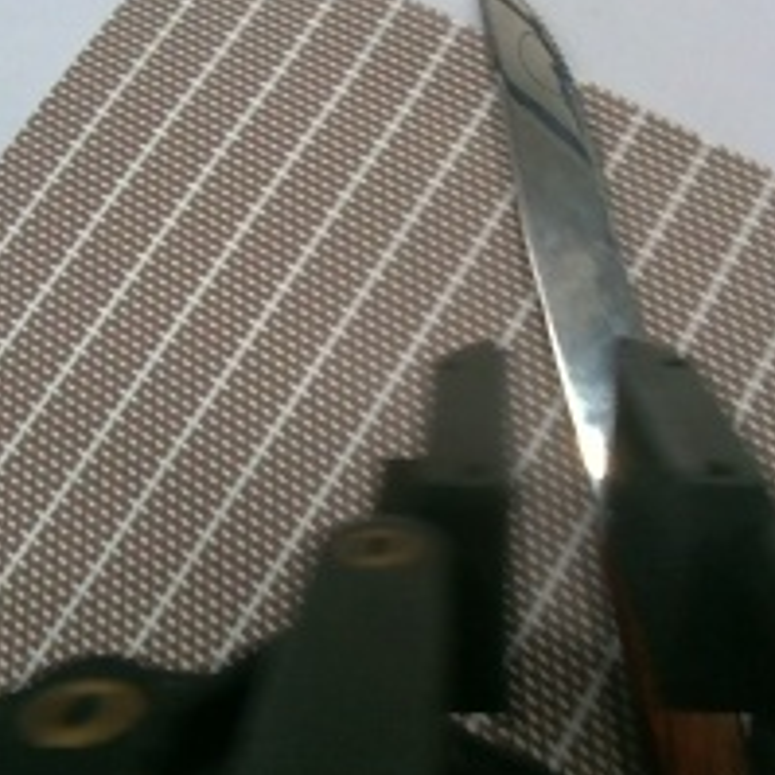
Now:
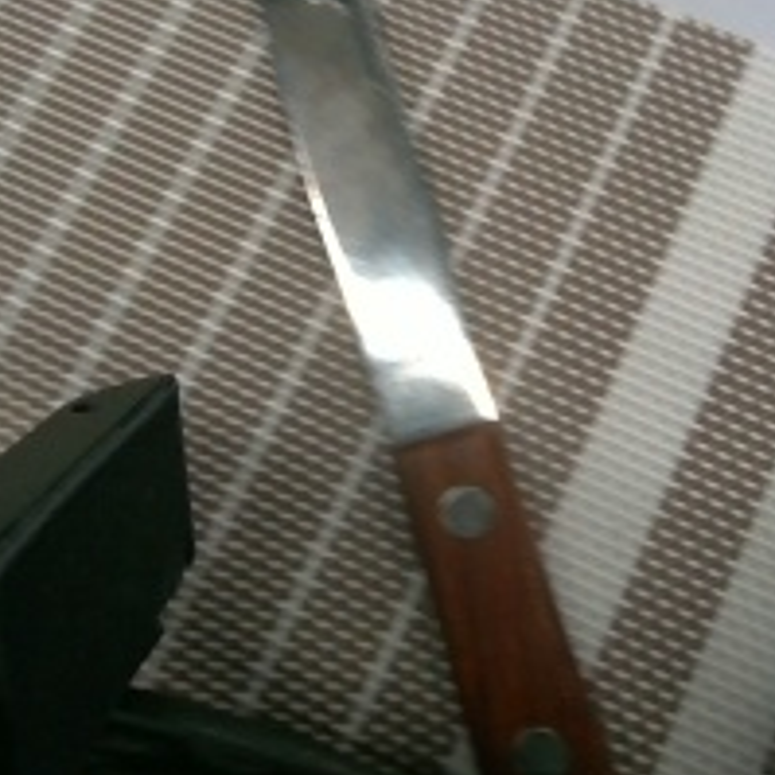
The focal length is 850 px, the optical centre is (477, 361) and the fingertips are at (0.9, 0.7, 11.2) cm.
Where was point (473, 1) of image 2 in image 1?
[683, 184]
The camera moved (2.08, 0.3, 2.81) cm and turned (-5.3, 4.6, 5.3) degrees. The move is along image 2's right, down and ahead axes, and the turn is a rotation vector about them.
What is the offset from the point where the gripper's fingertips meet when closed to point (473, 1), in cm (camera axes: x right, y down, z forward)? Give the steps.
Same point in image 1: (683, 184)
Lens distortion: small
Without the rotation = (683, 184) rotated by (5.3, -4.6, -5.3) degrees = (595, 88)
Disparity in x = 595 - 473 = 122 px
Pixels from centre = 595 - 477 = 118 px
Depth = (focal length * move right - pixels from centre * move ahead) / disparity = (850 * 2.08 - 118 * 2.81) / 122 = (1768 - 331.58) / 122 = 1436.42 / 122 = 11.8 cm
Right of the camera = (x - centre x) * depth / focal length = (473 - 477) * 11.8 / 850 = -0.1 cm
Down from the camera = (y - centre y) * depth / focal length = (1 - 361) * 11.8 / 850 = -5.0 cm
Offset = (right, down, depth) - fingertips = (-0.1, -5.0, 11.8) - (0.9, 0.7, 11.2) = (-1.0, -5.7, 0.6) cm
If I closed now, would that point be between the fingertips? no
